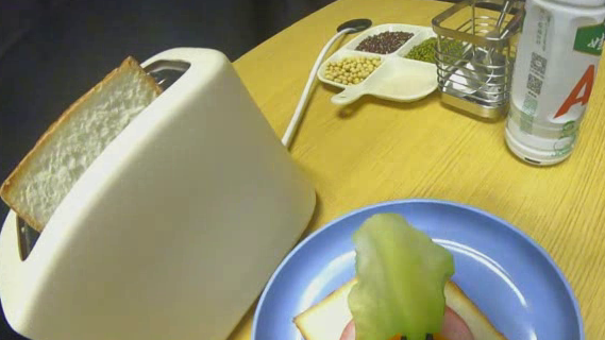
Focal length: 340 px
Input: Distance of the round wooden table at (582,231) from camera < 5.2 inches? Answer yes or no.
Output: no
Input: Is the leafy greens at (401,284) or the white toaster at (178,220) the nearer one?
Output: leafy greens
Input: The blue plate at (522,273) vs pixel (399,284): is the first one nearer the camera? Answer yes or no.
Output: no
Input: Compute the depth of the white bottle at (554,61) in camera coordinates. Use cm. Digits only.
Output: 16.0
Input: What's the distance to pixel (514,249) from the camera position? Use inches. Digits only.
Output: 7.1
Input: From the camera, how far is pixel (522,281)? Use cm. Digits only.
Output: 17.2
